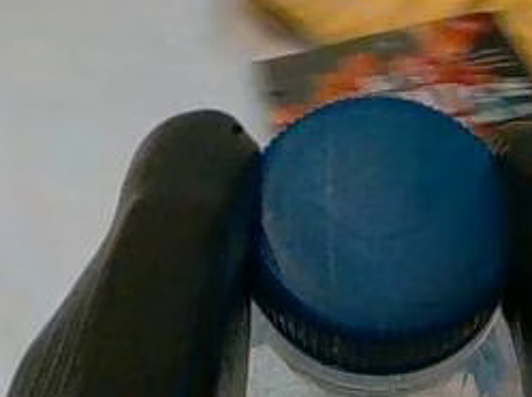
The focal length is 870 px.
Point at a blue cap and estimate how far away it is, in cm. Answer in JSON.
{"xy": [381, 227], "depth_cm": 8.5}
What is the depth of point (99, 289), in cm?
7.0
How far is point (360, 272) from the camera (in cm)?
8.3
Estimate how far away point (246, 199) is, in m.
0.087
